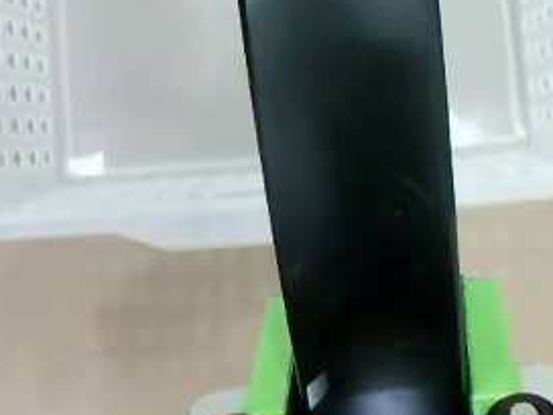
Input: Which one's nearer, point (21, 175) or the black stapler at pixel (356, 243)?
Output: Of the two, point (21, 175) and the black stapler at pixel (356, 243), the one nearest the camera is the black stapler at pixel (356, 243).
Input: Distance from camera to point (415, 224): does it exceed 7 inches?
Output: Nope
Input: Is the gap between the camera and point (76, 116) smaller than 16 inches?
Output: Yep
Input: Point (222, 94) — depth? Give it in inches.
Output: The z-distance from the camera to point (222, 94) is 11.3 inches.
Input: Which object has the greater depth, point (425, 11) or point (476, 334)?
Output: Between point (425, 11) and point (476, 334), the one lying at greater depth is point (476, 334).
